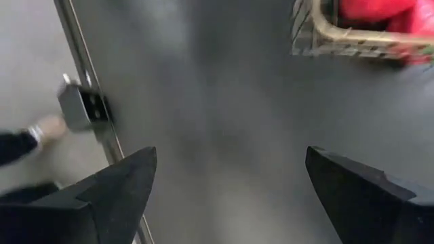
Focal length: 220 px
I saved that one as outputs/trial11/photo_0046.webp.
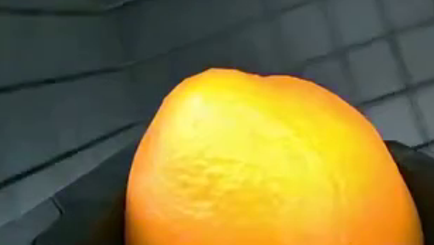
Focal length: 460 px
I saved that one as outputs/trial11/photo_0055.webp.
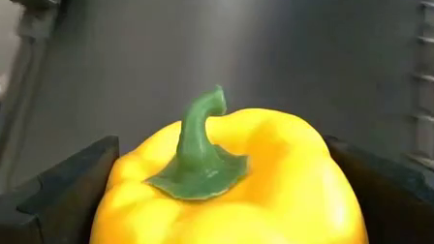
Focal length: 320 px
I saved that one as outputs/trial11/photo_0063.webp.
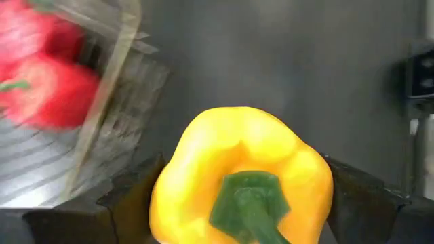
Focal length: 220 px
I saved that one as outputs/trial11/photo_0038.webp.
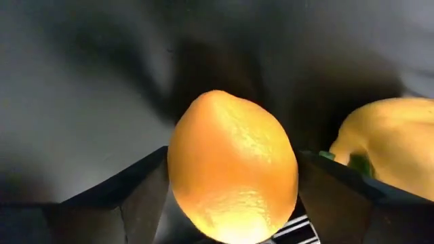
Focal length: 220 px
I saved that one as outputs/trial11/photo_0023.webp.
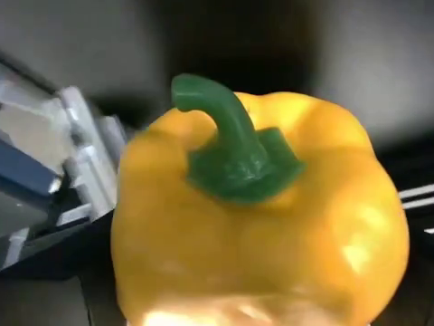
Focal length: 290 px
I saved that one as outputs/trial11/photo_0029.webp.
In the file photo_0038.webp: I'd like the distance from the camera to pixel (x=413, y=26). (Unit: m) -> 0.226 meters
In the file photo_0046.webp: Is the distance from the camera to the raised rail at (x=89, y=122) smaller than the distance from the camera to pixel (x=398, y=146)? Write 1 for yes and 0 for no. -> 1
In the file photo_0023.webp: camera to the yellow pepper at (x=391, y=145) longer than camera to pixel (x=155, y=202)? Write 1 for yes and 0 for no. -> 1
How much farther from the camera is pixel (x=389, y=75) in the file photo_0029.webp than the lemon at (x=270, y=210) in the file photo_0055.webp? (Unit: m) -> 0.023 meters
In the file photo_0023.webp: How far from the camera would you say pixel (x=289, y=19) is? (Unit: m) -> 0.092 meters
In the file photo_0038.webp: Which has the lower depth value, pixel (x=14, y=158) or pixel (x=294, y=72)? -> Pixel (x=294, y=72)
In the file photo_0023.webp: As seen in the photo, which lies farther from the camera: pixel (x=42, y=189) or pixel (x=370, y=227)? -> Pixel (x=42, y=189)
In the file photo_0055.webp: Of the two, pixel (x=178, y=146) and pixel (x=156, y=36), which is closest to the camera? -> Pixel (x=178, y=146)
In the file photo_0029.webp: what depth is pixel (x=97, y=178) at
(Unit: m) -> 0.117 meters
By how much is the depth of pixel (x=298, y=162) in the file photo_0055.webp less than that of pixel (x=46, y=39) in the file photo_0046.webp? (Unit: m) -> 0.222 meters
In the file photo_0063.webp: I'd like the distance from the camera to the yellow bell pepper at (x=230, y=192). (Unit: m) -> 0.079 meters
